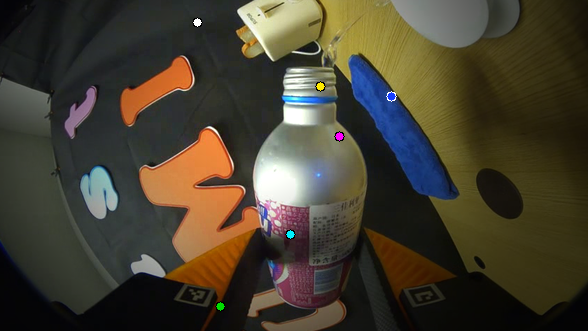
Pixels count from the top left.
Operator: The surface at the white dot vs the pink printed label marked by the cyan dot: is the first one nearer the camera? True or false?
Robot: false
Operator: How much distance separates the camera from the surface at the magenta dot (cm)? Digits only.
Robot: 9.6
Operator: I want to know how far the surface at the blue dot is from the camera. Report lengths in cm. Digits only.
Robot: 35.2
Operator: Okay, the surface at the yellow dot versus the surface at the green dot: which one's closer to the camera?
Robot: surface at the green dot
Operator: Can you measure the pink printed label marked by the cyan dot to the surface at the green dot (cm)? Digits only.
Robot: 5.0
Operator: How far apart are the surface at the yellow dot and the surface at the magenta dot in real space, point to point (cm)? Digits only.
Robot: 2.6
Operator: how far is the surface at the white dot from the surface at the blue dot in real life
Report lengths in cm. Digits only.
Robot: 55.3
